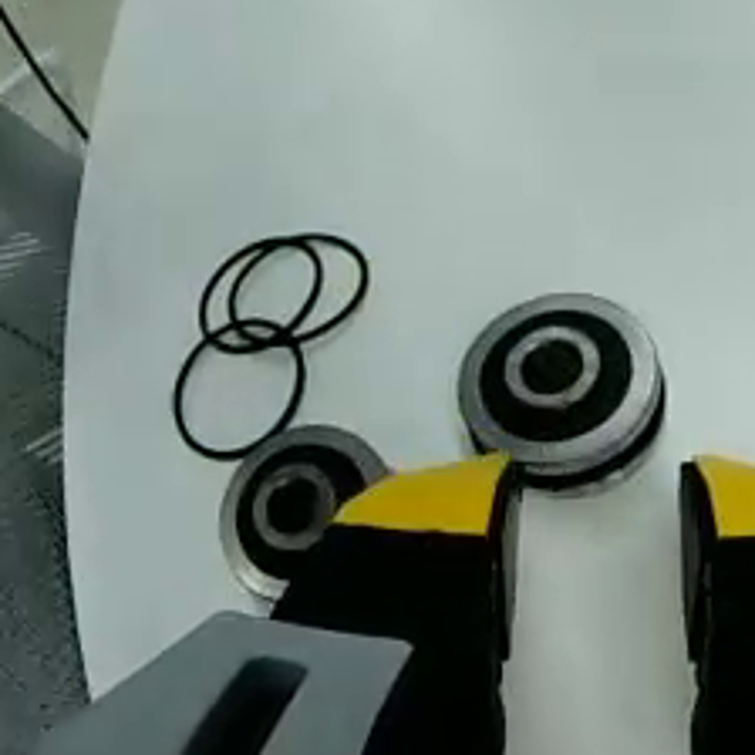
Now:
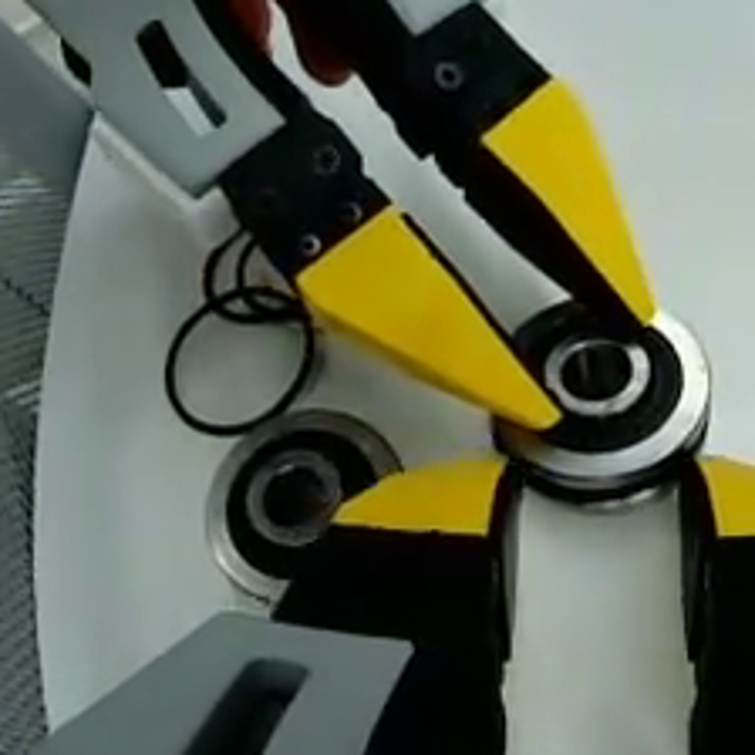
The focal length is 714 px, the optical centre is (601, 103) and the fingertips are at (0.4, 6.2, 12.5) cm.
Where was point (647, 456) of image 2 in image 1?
[605, 437]
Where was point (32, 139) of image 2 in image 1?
[27, 197]
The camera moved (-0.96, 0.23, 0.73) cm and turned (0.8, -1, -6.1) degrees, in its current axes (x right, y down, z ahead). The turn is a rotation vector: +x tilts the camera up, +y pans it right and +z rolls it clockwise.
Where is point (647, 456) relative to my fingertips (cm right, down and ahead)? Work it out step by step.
Match in image 1: (605, 437)
Lens distortion: too large to triangulate
Estimated depth ~ 11.2 cm
Right of the camera ~ 0.8 cm
Down from the camera ~ 6.1 cm
From the fingertips = (right, down, depth) - fingertips = (0.8, 6.1, 11.2) - (0.4, 6.2, 12.5) = (0.4, -0.1, -1.3) cm
Between the fingers? yes
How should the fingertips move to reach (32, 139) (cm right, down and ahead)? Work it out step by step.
Match in image 1: (27, 197)
Lens distortion: too large to triangulate
Estimated depth ~ 22.5 cm
Right of the camera ~ -23.5 cm
Down from the camera ~ 1.5 cm
From the fingertips = (right, down, depth) - fingertips = (-23.5, 1.5, 22.5) - (0.4, 6.2, 12.5) = (-23.9, -4.7, 10.0) cm
Between the fingers? no
